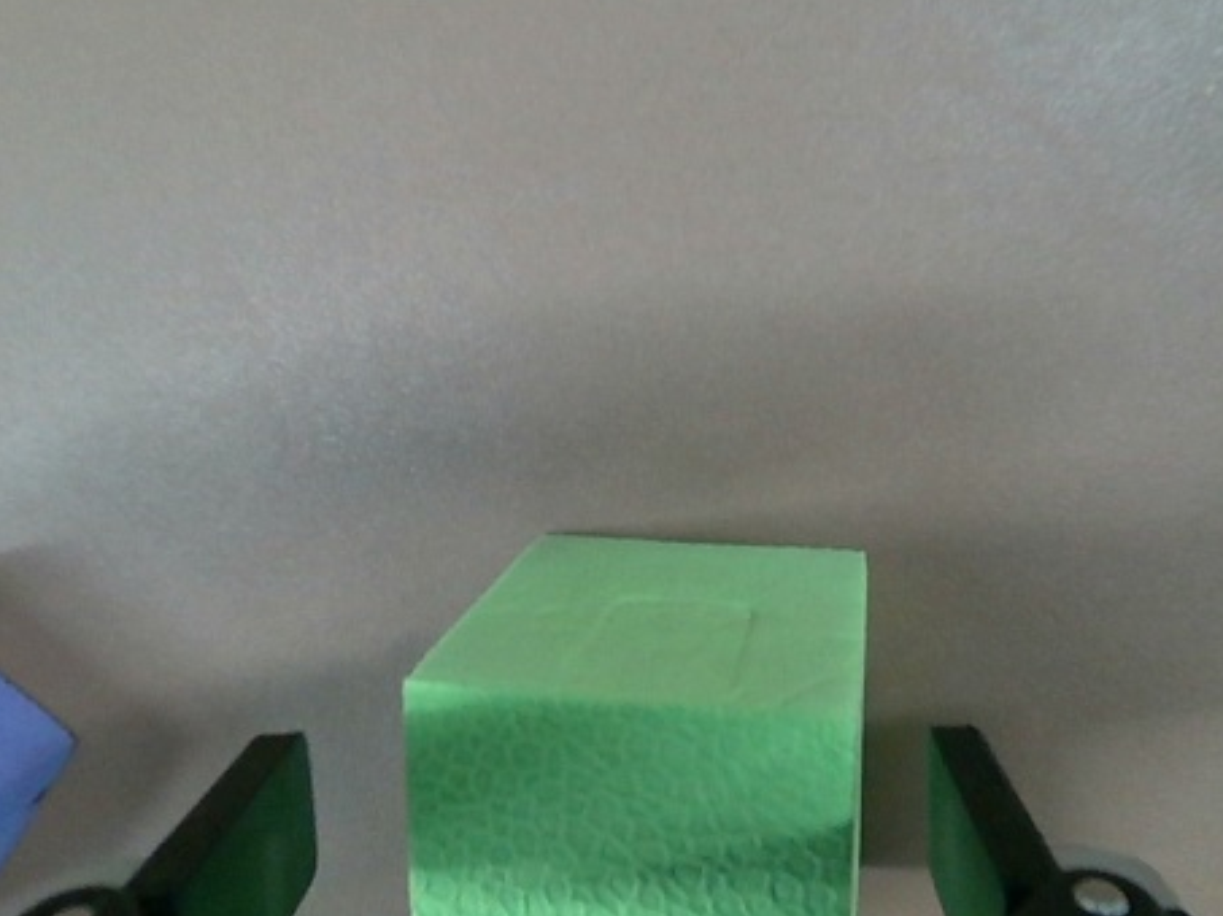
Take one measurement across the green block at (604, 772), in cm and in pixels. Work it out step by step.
Real size ≈ 5.9 cm
Opposite edges: (409, 772), (857, 772)
Apparent size = 857 - 409 = 448 px
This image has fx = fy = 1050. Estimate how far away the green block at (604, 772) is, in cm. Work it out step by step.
Depth = focal length · real size / apparent size = 1050 · 5.9 / 448 = 13.8 cm
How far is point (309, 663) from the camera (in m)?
0.208
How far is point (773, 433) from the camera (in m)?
0.183
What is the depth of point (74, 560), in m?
0.216
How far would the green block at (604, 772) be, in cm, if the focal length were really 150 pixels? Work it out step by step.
Depth = focal length · real size / apparent size = 150 · 5.9 / 448 = 2.0 cm
